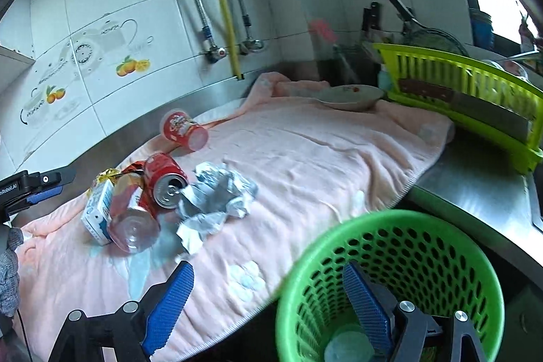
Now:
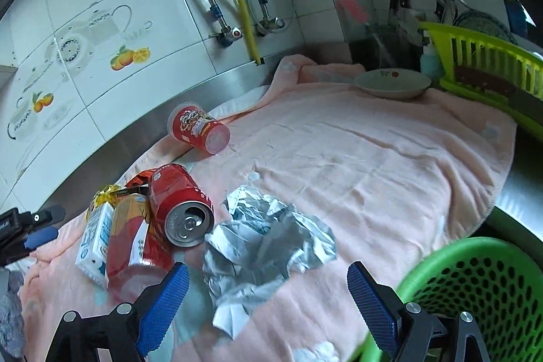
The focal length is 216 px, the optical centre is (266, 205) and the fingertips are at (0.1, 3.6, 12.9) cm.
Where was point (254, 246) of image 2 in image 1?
[210, 197]
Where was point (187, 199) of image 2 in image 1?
[171, 172]
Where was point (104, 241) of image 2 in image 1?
[105, 204]
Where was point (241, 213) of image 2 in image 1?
[204, 178]
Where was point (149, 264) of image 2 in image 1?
[141, 209]
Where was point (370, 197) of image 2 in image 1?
[299, 176]
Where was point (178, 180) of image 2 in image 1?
[165, 161]
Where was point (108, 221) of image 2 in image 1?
[109, 192]
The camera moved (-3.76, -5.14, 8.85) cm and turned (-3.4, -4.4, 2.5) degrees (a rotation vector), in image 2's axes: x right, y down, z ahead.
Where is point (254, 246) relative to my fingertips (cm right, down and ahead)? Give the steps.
Match in image 1: (210, 197)
Lens distortion: small
With the camera's turn undone = (210, 197) rotated by (3.4, 4.4, -2.5) degrees = (227, 186)
Disparity in y = 186 - 246 = -60 px
Pixels from centre = 186 - 205 = -19 px
Depth = (focal length * move down - pixels from centre * move ahead) / disparity = (216 * (-5.14) - (-19) * 8.85) / (-60) = (-1110.24 - (-168.15)) / (-60) = -942.09 / (-60) = 15.7 cm
Right of the camera = (x - centre x) * depth / focal length = (254 - 266) * 15.7 / 216 = -0.9 cm
Down from the camera = (y - centre y) * depth / focal length = (246 - 205) * 15.7 / 216 = 3.0 cm
From the fingertips = (right, down, depth) - fingertips = (-0.9, 3.0, 15.7) - (0.1, 3.6, 12.9) = (-1.0, -0.6, 2.8) cm
Between the fingers? no
